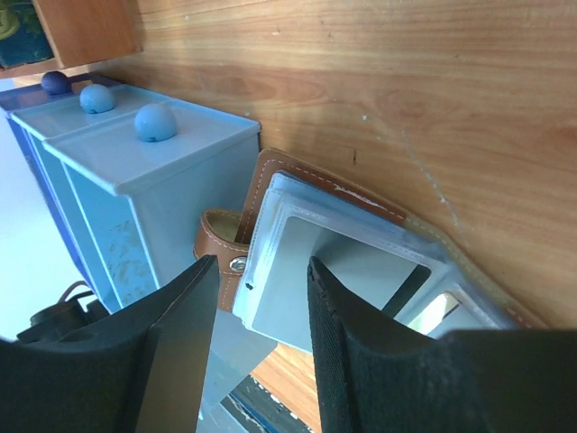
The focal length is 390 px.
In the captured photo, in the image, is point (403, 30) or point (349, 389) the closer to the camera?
point (349, 389)

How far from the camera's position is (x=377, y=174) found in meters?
0.15

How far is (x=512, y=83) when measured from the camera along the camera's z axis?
10.2 centimetres

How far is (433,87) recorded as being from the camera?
0.12 meters

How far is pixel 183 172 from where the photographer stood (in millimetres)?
160

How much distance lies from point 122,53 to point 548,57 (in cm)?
21.8

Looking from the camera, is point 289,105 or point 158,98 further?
point 158,98

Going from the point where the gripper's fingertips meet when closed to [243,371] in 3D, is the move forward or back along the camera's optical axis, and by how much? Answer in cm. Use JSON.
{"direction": "forward", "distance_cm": 10.0}

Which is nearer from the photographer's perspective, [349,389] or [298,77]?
[349,389]

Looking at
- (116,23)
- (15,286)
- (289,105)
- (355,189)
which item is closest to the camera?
(355,189)

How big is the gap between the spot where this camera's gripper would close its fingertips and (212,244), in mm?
28

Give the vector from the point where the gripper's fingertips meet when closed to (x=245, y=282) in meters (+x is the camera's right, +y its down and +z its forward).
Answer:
(-0.008, 0.010, 0.021)

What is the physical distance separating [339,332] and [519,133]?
0.244 ft

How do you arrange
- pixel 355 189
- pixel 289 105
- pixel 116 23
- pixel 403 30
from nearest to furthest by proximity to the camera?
pixel 403 30 → pixel 355 189 → pixel 289 105 → pixel 116 23

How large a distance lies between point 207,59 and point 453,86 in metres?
0.12

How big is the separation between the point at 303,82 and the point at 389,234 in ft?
0.23

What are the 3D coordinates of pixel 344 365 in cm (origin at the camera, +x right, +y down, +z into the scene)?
(0.9, 2.4, 6.3)

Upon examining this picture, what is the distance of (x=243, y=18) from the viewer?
16.1 centimetres

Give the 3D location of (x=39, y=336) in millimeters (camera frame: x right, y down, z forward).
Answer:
(-286, 138, 431)

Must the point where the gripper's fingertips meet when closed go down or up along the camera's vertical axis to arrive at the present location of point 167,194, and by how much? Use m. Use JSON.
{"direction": "up", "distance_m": 0.028}

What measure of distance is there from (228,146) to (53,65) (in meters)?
0.14

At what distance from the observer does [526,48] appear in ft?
0.32

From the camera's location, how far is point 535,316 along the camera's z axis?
126 mm

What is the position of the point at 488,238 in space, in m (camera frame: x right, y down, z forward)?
(0.064, 0.007, 0.126)

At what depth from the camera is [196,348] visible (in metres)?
0.11

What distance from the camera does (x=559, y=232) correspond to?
11.0cm

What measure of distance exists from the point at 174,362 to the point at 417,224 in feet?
0.31
